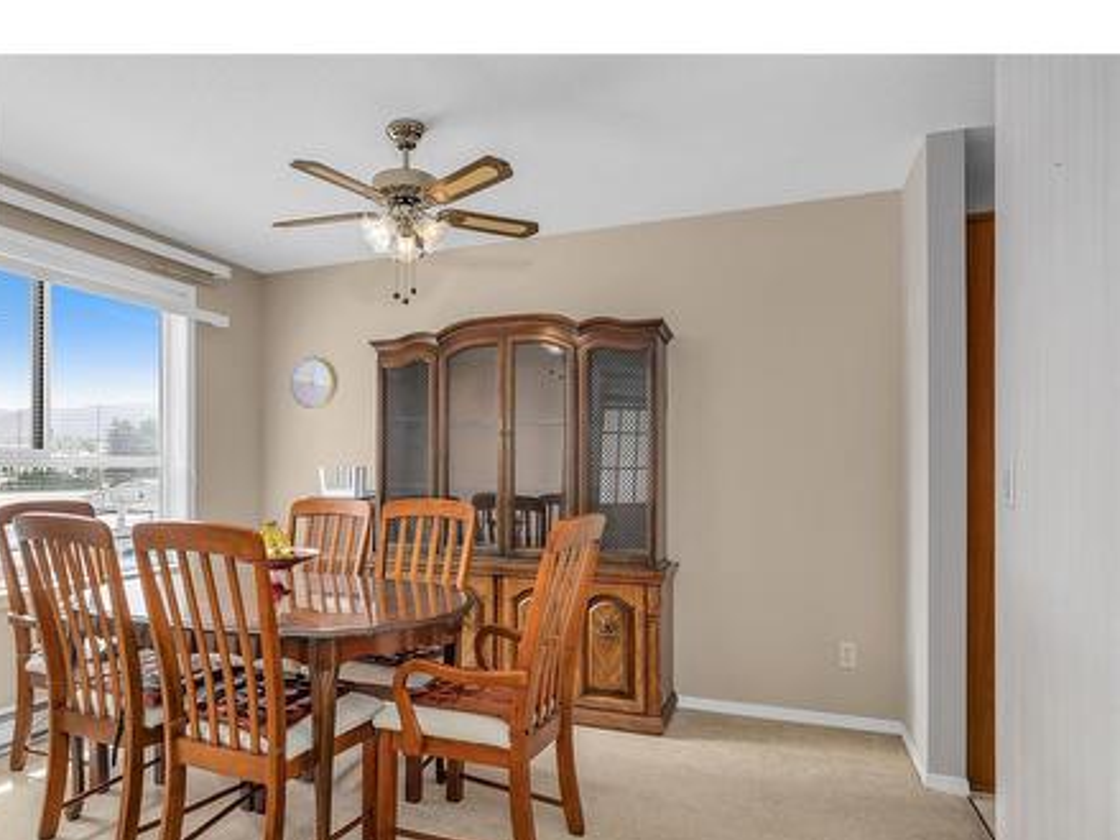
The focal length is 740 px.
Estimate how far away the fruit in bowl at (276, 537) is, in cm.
248.2
